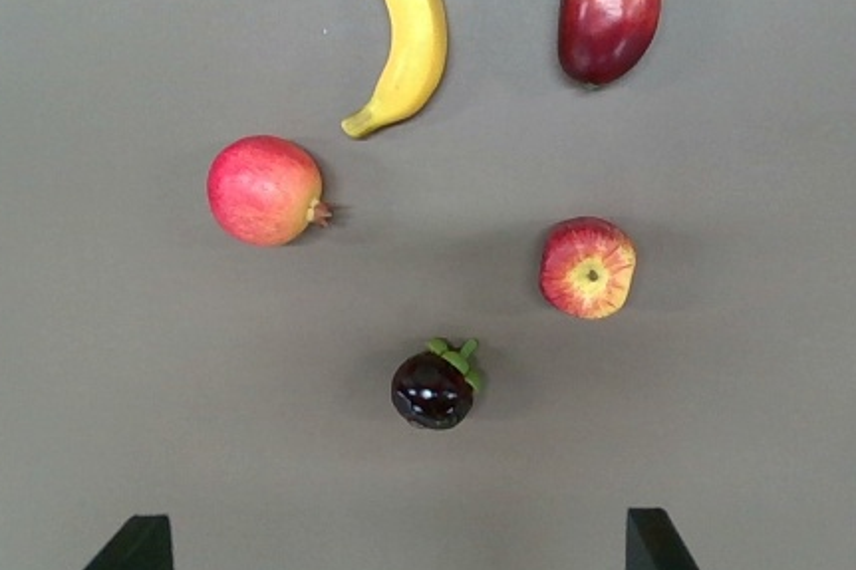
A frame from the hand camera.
<question>With the photo rotated by two full turns, is the apple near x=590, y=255 to the right or left of the pinkish-red round fruit near x=263, y=179?</question>
<answer>Right</answer>
<question>If the wrist camera were rolled a full turn about its viewing axis before the shot, which side of the apple would the pinkish-red round fruit near x=263, y=179 appear on, right or left?</question>
<answer>Left</answer>
